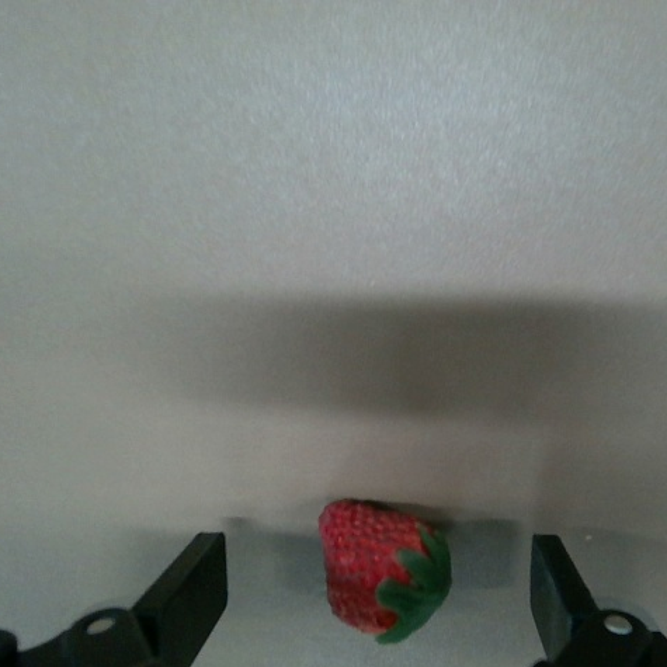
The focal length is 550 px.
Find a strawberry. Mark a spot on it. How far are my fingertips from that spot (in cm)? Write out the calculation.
Where the fingertips would meet: pixel (378, 548), depth ≈ 16.4 cm
Strawberry: pixel (388, 568), depth ≈ 13.0 cm
Forward = object depth - fingertip depth = 13.0 - 16.4 = -3.4 cm
Right of the fingertips ≈ 0.4 cm
Down from the fingertips ≈ -0.8 cm
Straight-line distance = √(forward² + right² + down²) = √((-3.4)² + 0.4² + (-0.8)²) = 3.5 cm
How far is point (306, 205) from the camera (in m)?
0.132
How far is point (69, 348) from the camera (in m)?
0.144
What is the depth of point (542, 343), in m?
0.134
